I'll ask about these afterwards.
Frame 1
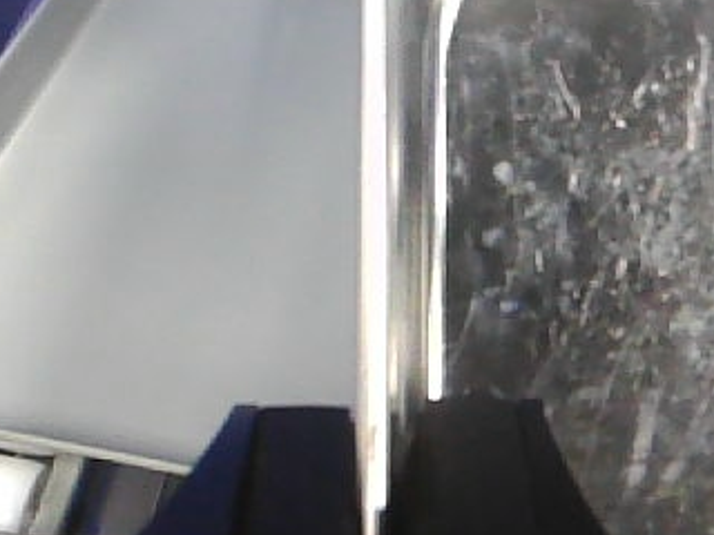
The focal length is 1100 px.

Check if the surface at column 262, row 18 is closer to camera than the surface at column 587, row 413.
No
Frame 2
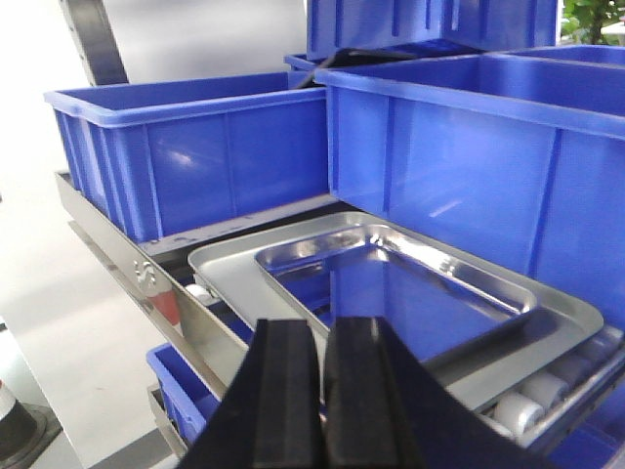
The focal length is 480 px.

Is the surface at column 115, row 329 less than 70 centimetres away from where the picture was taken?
No
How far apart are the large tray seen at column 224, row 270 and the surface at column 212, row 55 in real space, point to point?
Approx. 60.9 centimetres
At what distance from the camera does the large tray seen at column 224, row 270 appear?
Approx. 51.4 centimetres
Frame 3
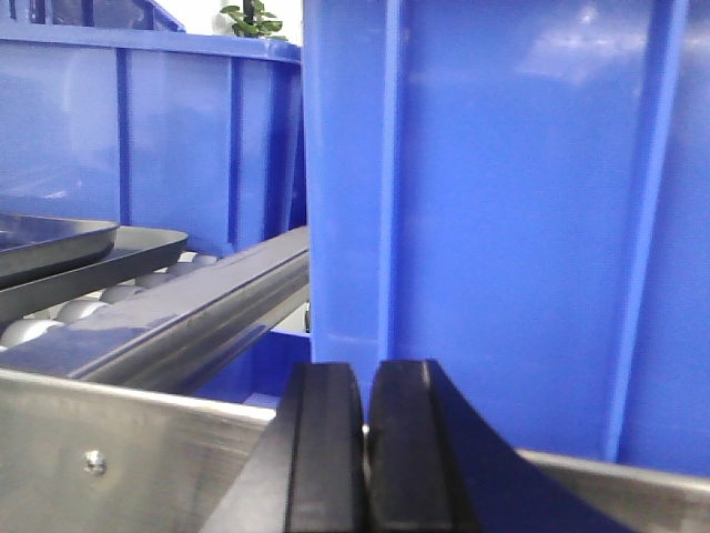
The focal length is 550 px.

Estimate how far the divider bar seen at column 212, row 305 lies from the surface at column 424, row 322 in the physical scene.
Approx. 14.7 centimetres
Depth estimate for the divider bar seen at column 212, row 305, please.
Approx. 29.0 centimetres
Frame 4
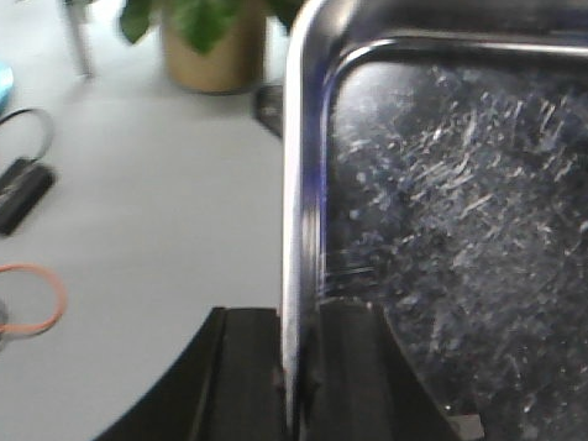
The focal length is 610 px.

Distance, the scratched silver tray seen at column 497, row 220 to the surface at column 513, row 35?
Approx. 6.6 centimetres
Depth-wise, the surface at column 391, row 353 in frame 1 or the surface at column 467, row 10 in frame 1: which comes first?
The surface at column 391, row 353 in frame 1
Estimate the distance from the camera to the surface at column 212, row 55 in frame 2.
Approx. 97.4 centimetres
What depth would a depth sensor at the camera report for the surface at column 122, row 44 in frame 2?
Approx. 94.0 centimetres
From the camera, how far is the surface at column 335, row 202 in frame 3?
Approx. 17.9 centimetres
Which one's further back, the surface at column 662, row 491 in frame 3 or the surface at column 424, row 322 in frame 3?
The surface at column 424, row 322 in frame 3
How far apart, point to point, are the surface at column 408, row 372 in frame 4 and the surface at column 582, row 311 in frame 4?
Approx. 9.2 centimetres
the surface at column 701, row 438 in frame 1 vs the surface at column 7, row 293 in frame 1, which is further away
The surface at column 7, row 293 in frame 1
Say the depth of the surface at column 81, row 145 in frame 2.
Approx. 68.7 centimetres
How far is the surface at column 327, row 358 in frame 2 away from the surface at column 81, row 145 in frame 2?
Approx. 68.6 centimetres
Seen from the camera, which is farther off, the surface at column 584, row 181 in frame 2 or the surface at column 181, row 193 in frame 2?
The surface at column 181, row 193 in frame 2
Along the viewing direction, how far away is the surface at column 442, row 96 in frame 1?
Approx. 15.3 centimetres
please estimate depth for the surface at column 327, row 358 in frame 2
Approx. 10.0 centimetres
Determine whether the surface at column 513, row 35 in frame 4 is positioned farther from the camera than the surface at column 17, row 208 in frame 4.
No
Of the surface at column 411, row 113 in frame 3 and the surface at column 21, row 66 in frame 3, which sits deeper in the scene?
The surface at column 21, row 66 in frame 3
